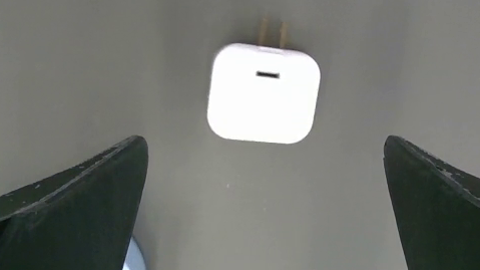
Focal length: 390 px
> How wide is the white square adapter where the fingers would close on it, in inches? Reply in plain English.
roughly 2.6 inches
> How far off is the white square adapter from whoever took this picture, in inches? Reply in plain English.
It's 9.4 inches away.
